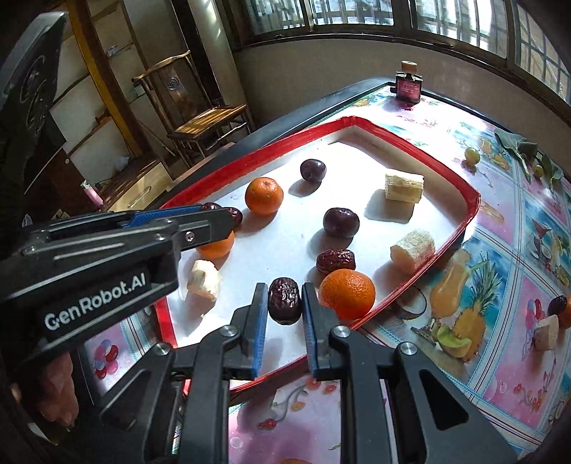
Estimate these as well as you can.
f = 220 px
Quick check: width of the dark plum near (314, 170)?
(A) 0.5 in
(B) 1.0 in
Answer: B
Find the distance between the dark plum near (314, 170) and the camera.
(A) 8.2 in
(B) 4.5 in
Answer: A
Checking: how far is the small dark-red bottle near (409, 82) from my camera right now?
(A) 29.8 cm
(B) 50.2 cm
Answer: A
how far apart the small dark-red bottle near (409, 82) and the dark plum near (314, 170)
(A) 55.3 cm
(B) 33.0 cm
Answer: B
